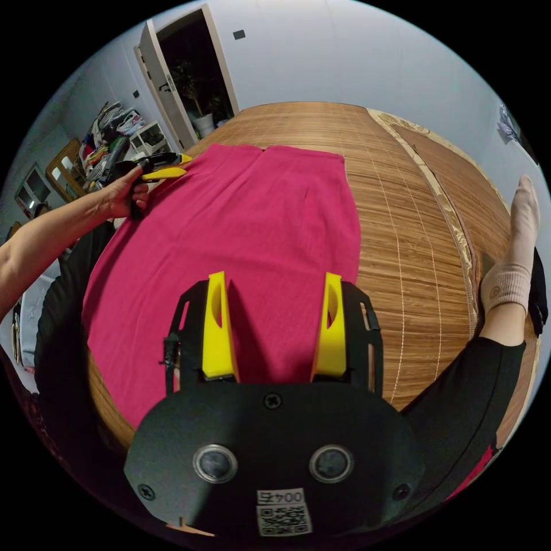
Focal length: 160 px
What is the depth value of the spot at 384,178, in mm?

Maybe 292 millimetres.

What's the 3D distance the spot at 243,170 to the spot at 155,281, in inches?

Straight line: 13.3 inches.

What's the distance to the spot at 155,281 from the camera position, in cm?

Maybe 26.2 centimetres.

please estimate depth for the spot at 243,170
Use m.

Maybe 0.356 metres.

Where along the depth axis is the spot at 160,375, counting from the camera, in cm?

Approximately 19.6 centimetres.

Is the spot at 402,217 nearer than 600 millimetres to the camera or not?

yep

